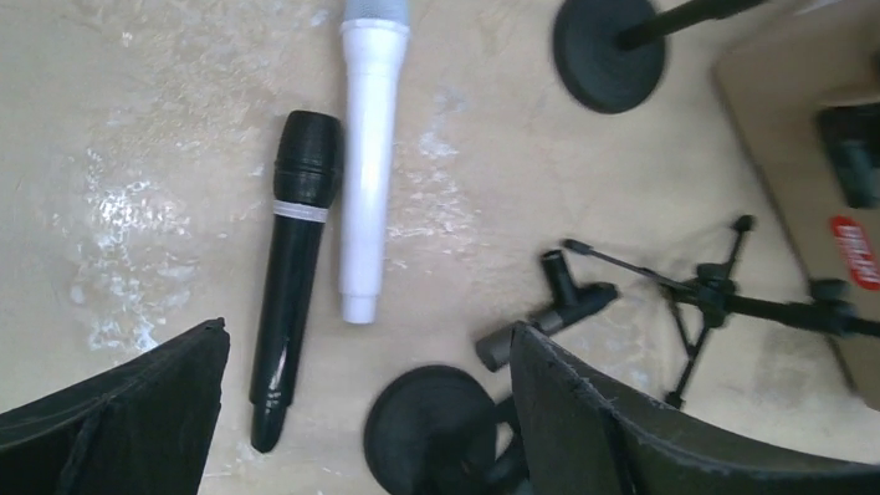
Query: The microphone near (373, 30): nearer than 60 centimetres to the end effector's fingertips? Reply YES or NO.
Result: YES
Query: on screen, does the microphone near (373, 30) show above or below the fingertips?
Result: above
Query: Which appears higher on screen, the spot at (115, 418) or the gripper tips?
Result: the gripper tips
